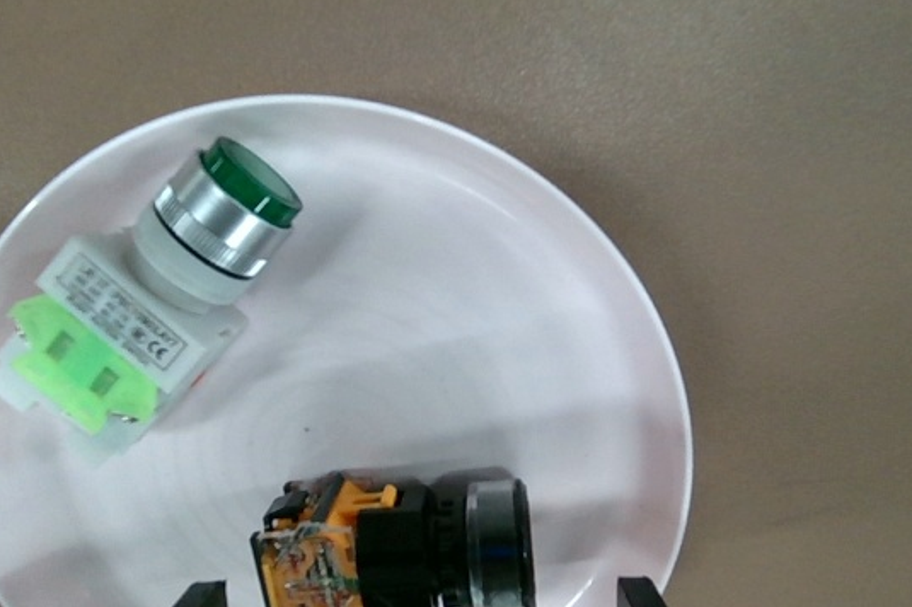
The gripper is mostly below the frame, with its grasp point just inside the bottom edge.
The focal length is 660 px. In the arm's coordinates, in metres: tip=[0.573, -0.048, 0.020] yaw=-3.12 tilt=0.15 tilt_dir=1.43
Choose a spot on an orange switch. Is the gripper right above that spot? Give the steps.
Orange switch: pixel (392, 563)
Spot straight below the gripper: (422, 590)
Error right in the picture ≈ -0.007 m
Error up in the picture ≈ 0.009 m
Picture right, in the arm's axes = (cos(yaw), sin(yaw)) = (cos(-3.12), sin(-3.12)) = (-1.000, -0.022)
Picture up, in the arm's axes = (-sin(yaw), cos(yaw)) = (0.022, -1.000)
Move = error right × picture right + error up × picture up = -0.007 × (-1.000, -0.022) + 0.009 × (0.022, -1.000) = (0.007, -0.009) m
Target = tip + move = (0.573, -0.048) + (0.007, -0.009) = (0.580, -0.057) m
Length of the move = √(0.007² + (-0.009)²) = 0.011 m
Lined up (within 0.02 m)? 0.011 < 0.02, so yes
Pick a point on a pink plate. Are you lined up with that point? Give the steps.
Pink plate: pixel (479, 280)
Spot straight below the gripper: (422, 590)
Error right in the picture ≈ 0.016 m
Error up in the picture ≈ 0.074 m
Picture right, in the arm's axes = (cos(yaw), sin(yaw)) = (cos(-3.12), sin(-3.12)) = (-1.000, -0.022)
Picture up, in the arm's axes = (-sin(yaw), cos(yaw)) = (0.022, -1.000)
Move = error right × picture right + error up × picture up = 0.016 × (-1.000, -0.022) + 0.074 × (0.022, -1.000) = (-0.014, -0.074) m
Target = tip + move = (0.573, -0.048) + (-0.014, -0.074) = (0.559, -0.122) m
Length of the move = √((-0.014)² + (-0.074)²) = 0.075 m
Lined up (within 0.02 m)? 0.075 ≥ 0.02, so no
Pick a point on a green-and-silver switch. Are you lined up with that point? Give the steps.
Green-and-silver switch: pixel (173, 287)
Spot straight below the gripper: (422, 590)
Error right in the picture ≈ -0.051 m
Error up in the picture ≈ 0.077 m
Picture right, in the arm's axes = (cos(yaw), sin(yaw)) = (cos(-3.12), sin(-3.12)) = (-1.000, -0.022)
Picture up, in the arm's axes = (-sin(yaw), cos(yaw)) = (0.022, -1.000)
Move = error right × picture right + error up × picture up = -0.051 × (-1.000, -0.022) + 0.077 × (0.022, -1.000) = (0.053, -0.076) m
Target = tip + move = (0.573, -0.048) + (0.053, -0.076) = (0.626, -0.124) m
Length of the move = √(0.053² + (-0.076)²) = 0.093 m
Lined up (within 0.02 m)? 0.093 ≥ 0.02, so no
